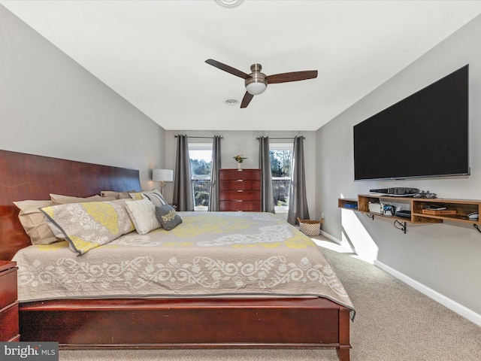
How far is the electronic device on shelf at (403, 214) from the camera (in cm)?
228.7
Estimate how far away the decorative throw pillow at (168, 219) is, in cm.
227.0
